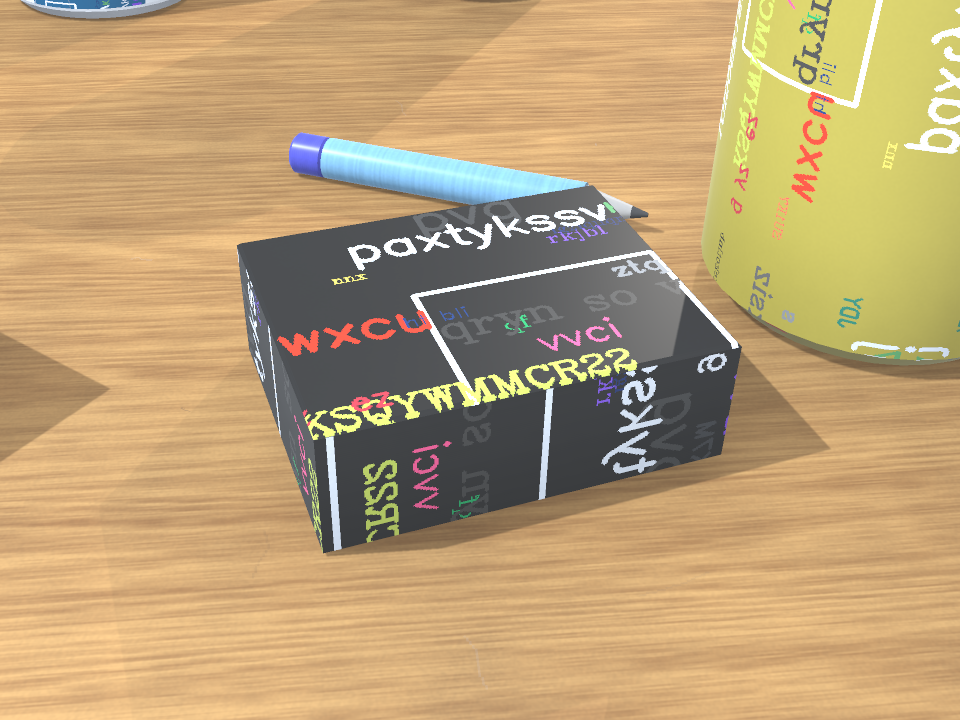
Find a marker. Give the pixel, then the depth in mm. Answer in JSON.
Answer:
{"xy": [426, 173], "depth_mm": 323}

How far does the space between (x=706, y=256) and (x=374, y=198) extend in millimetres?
96

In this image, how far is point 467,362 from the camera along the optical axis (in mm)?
221

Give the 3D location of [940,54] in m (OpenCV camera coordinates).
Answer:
(0.088, -0.058, 0.223)

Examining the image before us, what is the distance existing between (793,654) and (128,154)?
24.2 cm

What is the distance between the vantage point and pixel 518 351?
22.4cm

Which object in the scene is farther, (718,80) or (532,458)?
(718,80)

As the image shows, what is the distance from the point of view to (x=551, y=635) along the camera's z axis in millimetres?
206

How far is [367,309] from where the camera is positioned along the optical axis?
0.234 metres

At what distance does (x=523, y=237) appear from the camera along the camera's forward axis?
0.257 metres

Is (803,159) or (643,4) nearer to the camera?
(803,159)

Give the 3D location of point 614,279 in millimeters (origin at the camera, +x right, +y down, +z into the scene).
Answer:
(28, -17, 245)

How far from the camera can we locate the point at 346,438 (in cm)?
20.5

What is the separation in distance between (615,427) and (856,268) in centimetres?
6.9

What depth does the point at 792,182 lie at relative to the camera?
0.253 meters

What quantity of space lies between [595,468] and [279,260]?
0.261 feet

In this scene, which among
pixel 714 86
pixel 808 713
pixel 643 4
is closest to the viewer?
pixel 808 713

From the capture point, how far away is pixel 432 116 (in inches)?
14.70
